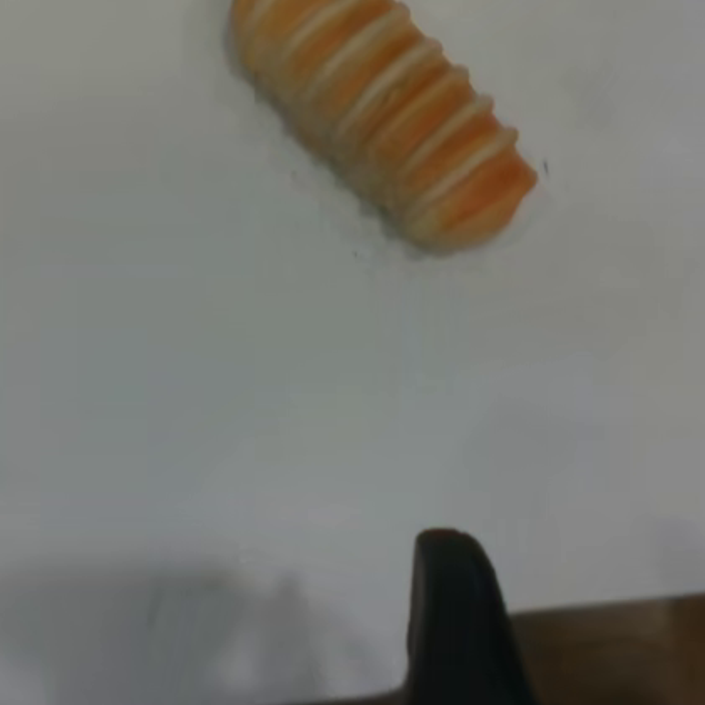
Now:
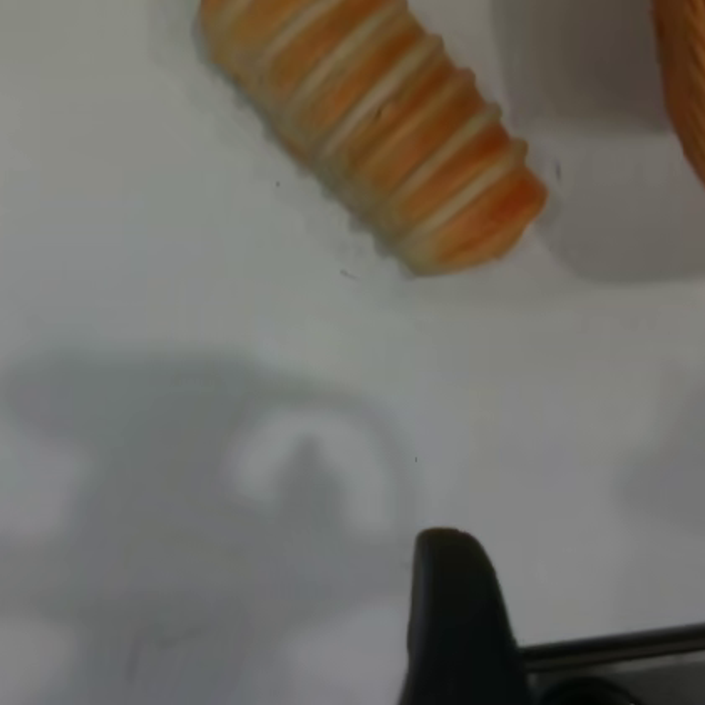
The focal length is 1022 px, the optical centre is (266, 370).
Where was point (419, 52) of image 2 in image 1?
[419, 50]
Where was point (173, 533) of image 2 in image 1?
[192, 484]
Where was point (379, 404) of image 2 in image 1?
[386, 371]
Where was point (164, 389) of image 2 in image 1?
[188, 351]
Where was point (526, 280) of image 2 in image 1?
[520, 264]
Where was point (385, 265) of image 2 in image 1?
[391, 246]
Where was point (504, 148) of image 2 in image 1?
[496, 132]
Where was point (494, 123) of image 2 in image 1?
[487, 111]
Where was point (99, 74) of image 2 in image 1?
[137, 75]
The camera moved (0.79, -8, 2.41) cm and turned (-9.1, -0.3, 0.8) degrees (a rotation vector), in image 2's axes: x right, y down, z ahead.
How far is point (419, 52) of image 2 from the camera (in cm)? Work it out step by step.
In image 1: (419, 50)
Lens distortion: small
Without the rotation = (419, 50) rotated by (9.1, 0.3, -0.8) degrees = (429, -142)
Shift in y = -142 - 52 = -194 px
Pixels from centre = -142 - 370 = -512 px
Depth = (focal length * move down - pixels from centre * move ahead) / shift = (1022 * (-8) - (-512) * 2.41) / (-194) = (-8176 - (-1233.92)) / (-194) = -6942.08 / (-194) = 35.8 cm
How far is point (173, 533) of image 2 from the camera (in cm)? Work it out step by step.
In image 1: (192, 484)
Lens distortion: small
Without the rotation = (192, 484) rotated by (9.1, 0.3, -0.8) degrees = (198, 322)
Shift in y = 322 - 533 = -211 px
Pixels from centre = 322 - 370 = -48 px
Depth = (focal length * move down - pixels from centre * move ahead) / shift = (1022 * (-8) - (-48) * 2.41) / (-211) = (-8176 - (-115.68)) / (-211) = -8060.32 / (-211) = 38.2 cm
